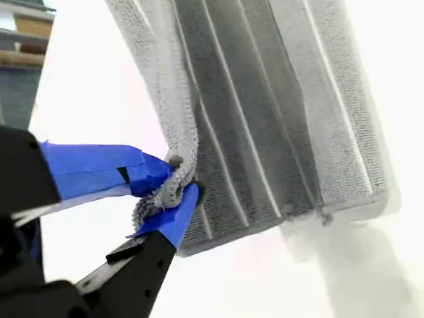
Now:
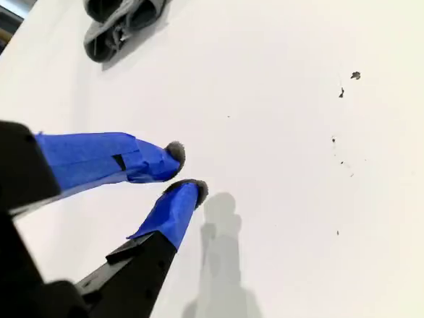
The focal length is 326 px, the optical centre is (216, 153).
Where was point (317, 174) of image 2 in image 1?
out of view
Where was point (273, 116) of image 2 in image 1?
out of view
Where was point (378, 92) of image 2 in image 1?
out of view
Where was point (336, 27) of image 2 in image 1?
out of view
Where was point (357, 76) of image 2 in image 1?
out of view
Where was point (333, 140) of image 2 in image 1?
out of view
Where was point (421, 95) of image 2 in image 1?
out of view
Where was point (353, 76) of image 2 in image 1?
out of view
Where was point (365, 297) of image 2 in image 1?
out of view
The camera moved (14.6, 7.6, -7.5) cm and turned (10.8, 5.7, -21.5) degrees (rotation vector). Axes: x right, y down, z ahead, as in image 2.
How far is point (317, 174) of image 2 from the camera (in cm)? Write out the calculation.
Same point in image 1: out of view, so can't triangulate
Depth ≈ 13.1 cm
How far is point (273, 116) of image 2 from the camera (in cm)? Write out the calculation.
Same point in image 1: out of view, so can't triangulate
Depth ≈ 15.5 cm
